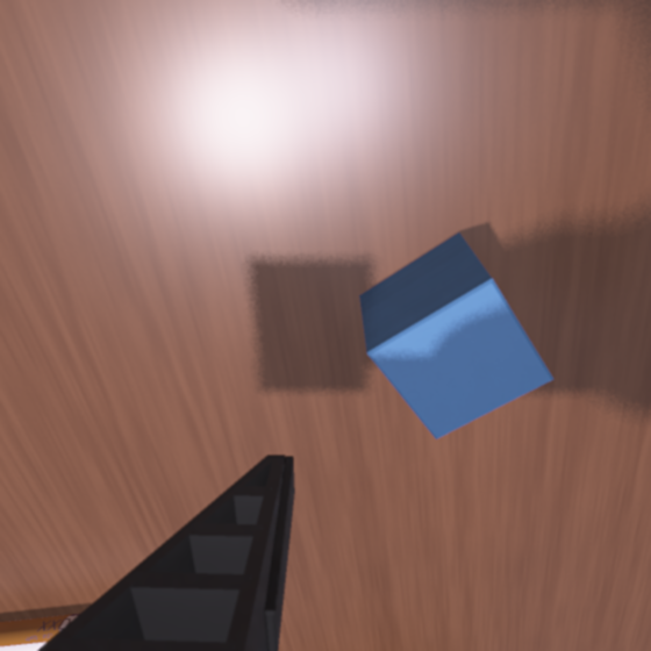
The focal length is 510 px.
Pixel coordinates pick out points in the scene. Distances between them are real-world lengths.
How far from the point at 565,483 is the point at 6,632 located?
189 mm

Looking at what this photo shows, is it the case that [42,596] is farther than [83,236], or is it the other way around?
[42,596]

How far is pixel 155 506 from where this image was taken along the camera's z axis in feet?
0.51

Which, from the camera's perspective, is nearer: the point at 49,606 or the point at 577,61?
the point at 577,61

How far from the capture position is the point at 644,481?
0.15m

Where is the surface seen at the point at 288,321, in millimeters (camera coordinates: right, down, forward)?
(-9, -1, 124)

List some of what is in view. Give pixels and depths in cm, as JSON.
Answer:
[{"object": "cube", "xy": [449, 338], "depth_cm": 9.5}]

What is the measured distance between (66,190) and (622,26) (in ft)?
0.38

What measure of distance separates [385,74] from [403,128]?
0.035 ft

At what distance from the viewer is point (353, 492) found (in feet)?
0.50

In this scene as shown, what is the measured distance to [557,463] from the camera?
146 millimetres

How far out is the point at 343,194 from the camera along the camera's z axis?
109 mm

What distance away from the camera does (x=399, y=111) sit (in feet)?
0.33

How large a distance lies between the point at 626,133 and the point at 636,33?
18 mm

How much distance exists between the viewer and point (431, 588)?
0.17m

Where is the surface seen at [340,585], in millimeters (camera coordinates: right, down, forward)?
(5, 88, 173)

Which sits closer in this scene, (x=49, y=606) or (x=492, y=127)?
(x=492, y=127)

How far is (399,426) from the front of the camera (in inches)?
5.50
